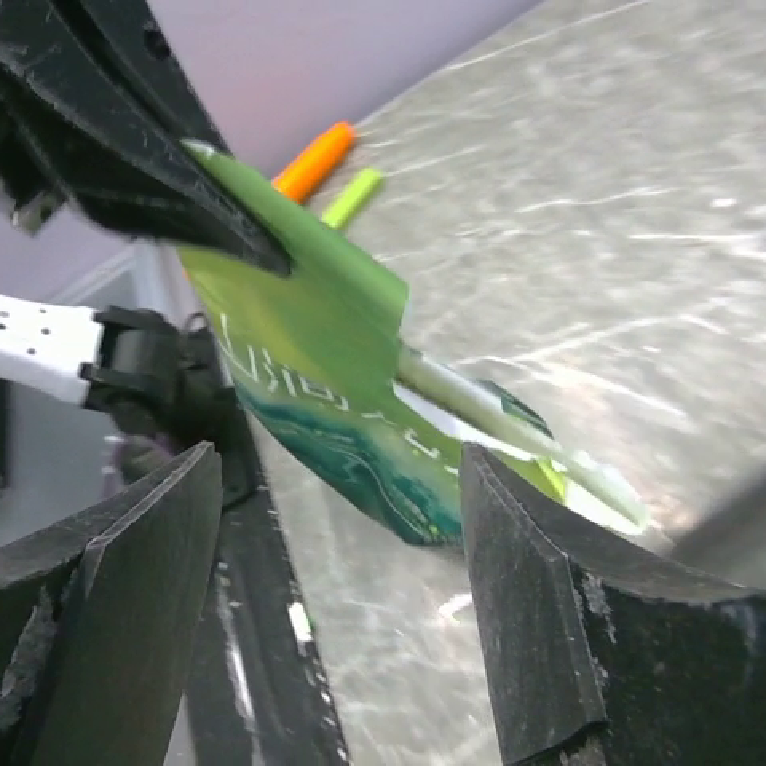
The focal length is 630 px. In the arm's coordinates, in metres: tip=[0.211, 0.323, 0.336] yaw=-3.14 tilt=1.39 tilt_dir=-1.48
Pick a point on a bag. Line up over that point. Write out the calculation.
Bag: pixel (316, 367)
Where the gripper would land: (560, 625)
Gap right in the image ≈ -0.055 m
Gap up in the image ≈ 0.080 m
Image right, in the arm's axes = (cos(yaw), sin(yaw)) = (cos(-3.14), sin(-3.14)) = (-1.000, -0.002)
Image up, in the arm's axes = (-sin(yaw), cos(yaw)) = (0.002, -1.000)
Move = gap right · image right + gap up · image up = -0.055 · (-1.000, -0.002) + 0.080 · (0.002, -1.000) = (0.055, -0.080) m
New position = tip + move = (0.211, 0.323) + (0.055, -0.080) = (0.266, 0.243) m
Distance to move = √(0.055² + (-0.080)²) = 0.097 m
Lined up already (within 0.02 m)? 0.097 ≥ 0.02, so no
